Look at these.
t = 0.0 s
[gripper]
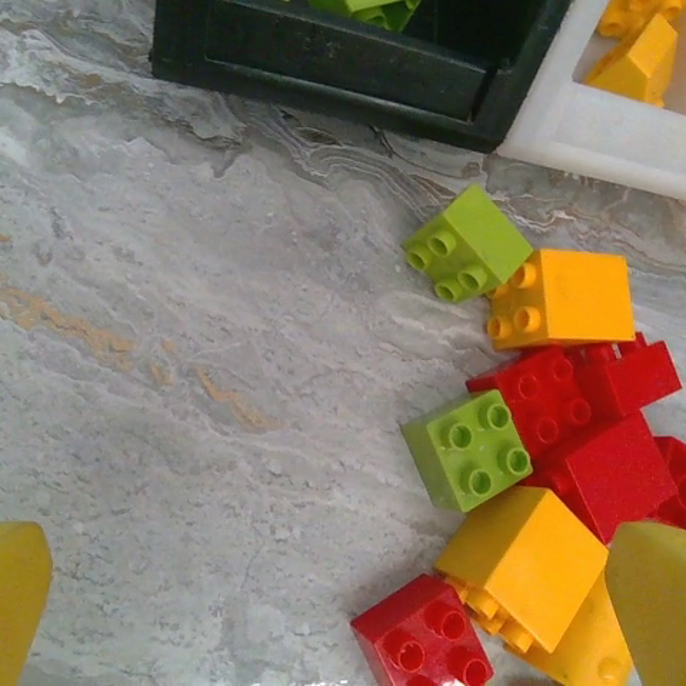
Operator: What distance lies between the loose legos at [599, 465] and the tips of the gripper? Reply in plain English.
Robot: 13.1 centimeters, roughly.
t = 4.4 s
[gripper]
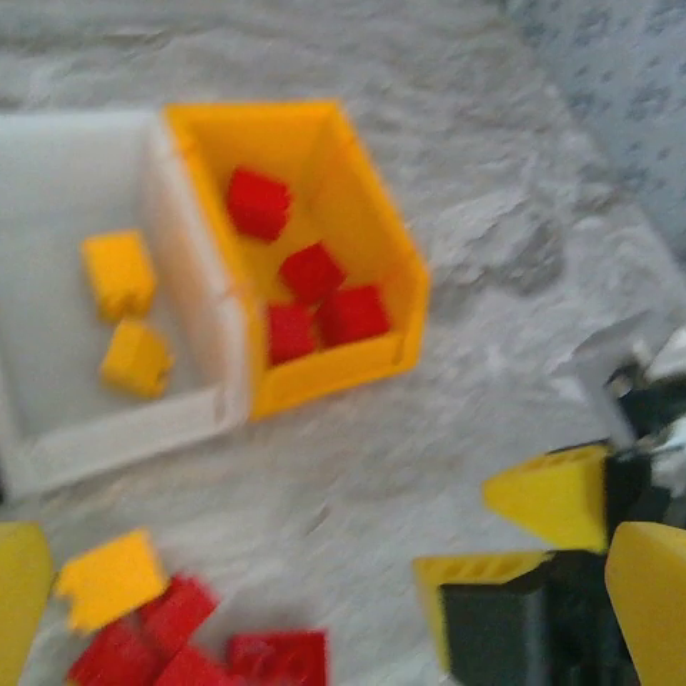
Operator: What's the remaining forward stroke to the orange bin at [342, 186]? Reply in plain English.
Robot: About 31.5 centimeters along the axis.
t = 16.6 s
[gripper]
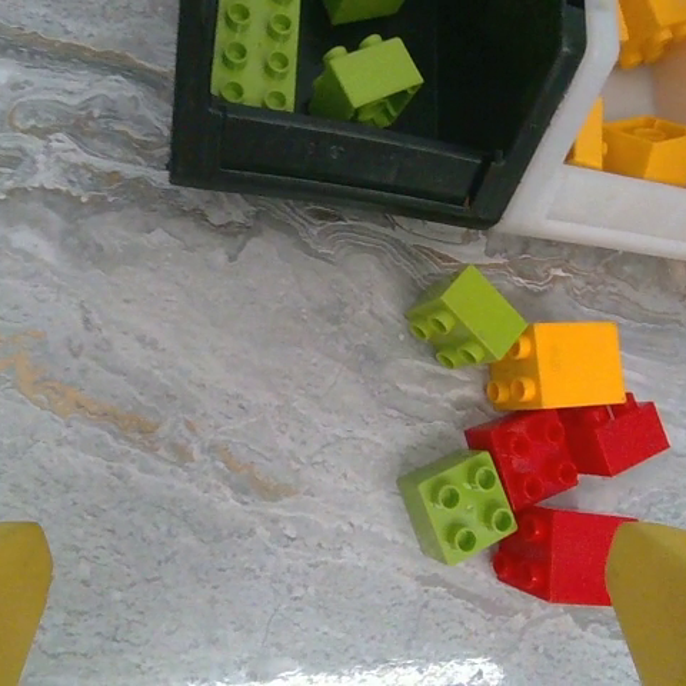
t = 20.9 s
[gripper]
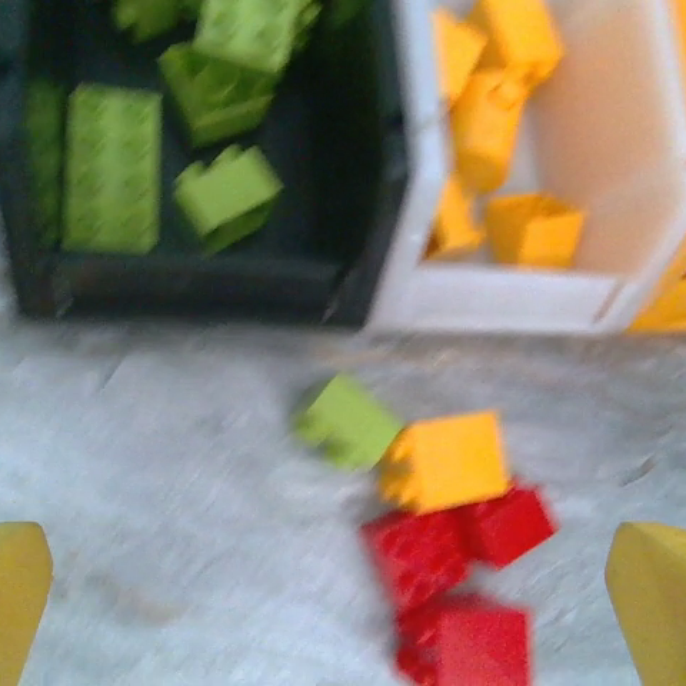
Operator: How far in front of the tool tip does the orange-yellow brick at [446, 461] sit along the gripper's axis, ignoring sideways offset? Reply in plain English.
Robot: 10.2 centimeters along the approach axis.
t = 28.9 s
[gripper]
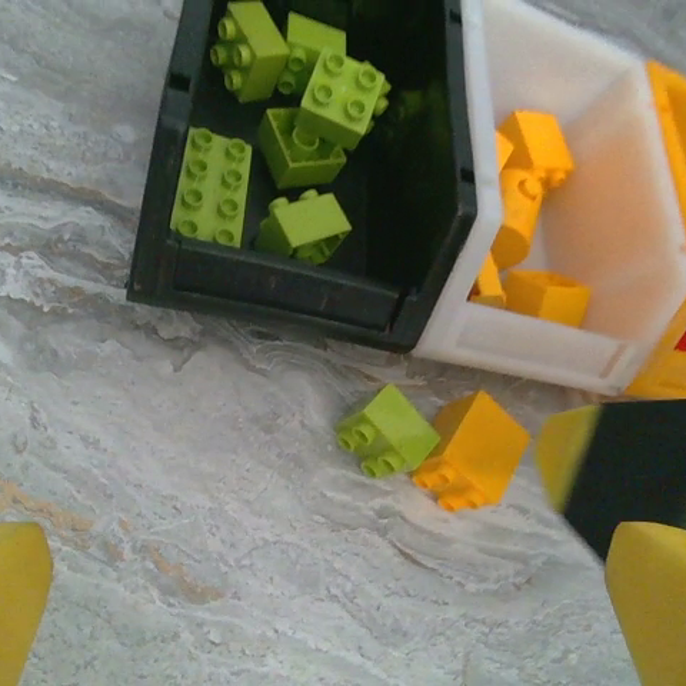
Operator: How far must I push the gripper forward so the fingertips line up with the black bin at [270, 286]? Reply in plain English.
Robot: About 13.5 centimeters along the axis.
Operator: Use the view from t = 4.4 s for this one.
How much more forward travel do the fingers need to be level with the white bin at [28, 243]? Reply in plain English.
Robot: The white bin at [28, 243]: 25.8 centimeters.
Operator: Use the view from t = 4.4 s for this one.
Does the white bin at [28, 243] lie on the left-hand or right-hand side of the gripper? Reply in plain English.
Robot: My answer: left.
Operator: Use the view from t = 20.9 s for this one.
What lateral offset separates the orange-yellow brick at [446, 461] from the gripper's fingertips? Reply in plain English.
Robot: Roughly 4.5 centimeters right for the orange-yellow brick at [446, 461].
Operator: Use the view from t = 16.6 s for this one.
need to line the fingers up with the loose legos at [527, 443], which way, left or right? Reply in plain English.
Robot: Going by the photo, right.
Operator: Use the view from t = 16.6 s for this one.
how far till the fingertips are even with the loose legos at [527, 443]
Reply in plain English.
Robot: Something like 10.6 centimeters.
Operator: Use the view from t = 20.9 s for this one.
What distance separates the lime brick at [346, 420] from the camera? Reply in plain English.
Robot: 20.1 centimeters or so.
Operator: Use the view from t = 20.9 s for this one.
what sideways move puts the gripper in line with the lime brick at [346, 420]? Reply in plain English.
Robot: About 0.7 centimeters right, I think.
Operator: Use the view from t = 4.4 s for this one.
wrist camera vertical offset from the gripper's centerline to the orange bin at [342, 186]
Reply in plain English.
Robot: Roughly 0.5 centimeters up.
